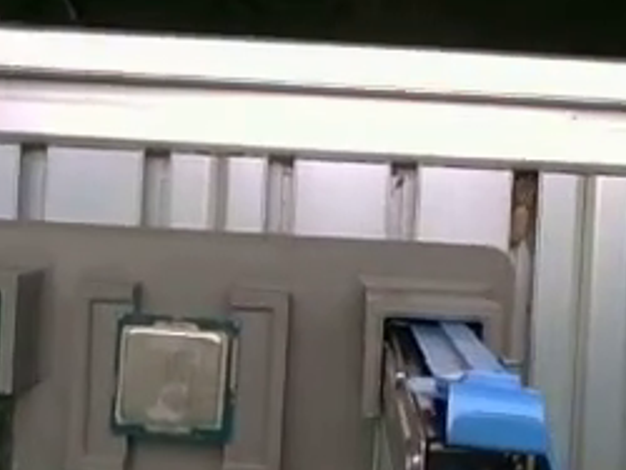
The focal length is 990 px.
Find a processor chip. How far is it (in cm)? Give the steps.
Position in the image: (174, 366)
Edge pixels: (169, 437), (178, 322)
Size in the image = sqrt((178 - 169)^2 + (437 - 322)^2) = 115 px
True size ≈ 3.5 cm
Distance = focal length * true size / size in the image = 990 * 3.5 / 115 = 30.1 cm
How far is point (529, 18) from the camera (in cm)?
115.3
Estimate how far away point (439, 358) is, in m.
0.223
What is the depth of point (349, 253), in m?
0.314
